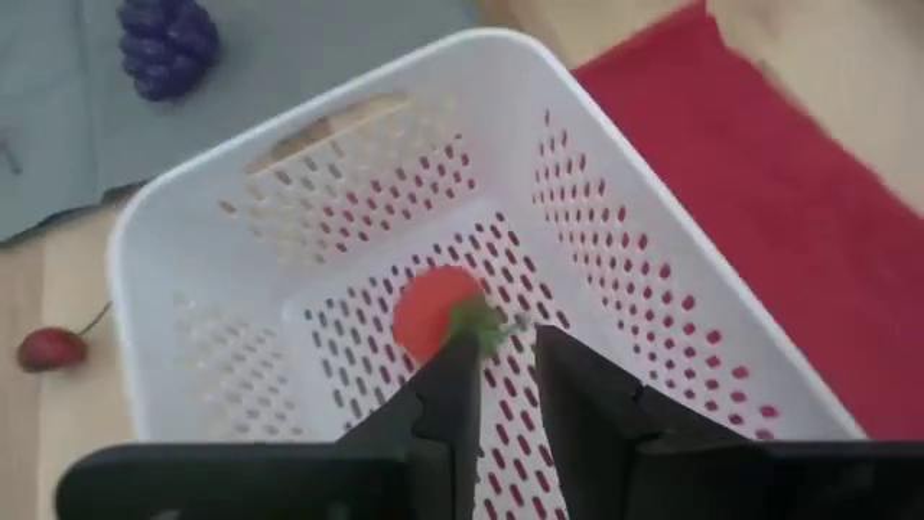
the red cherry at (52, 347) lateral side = left
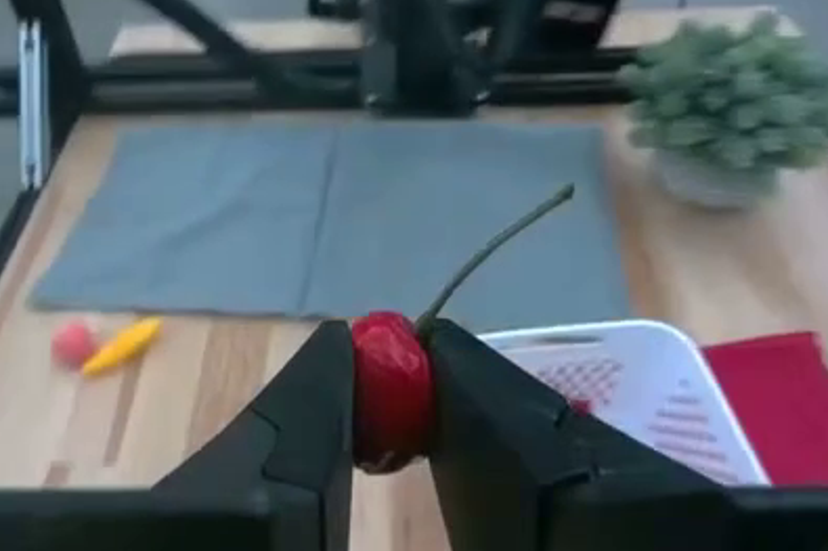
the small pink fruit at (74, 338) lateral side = left
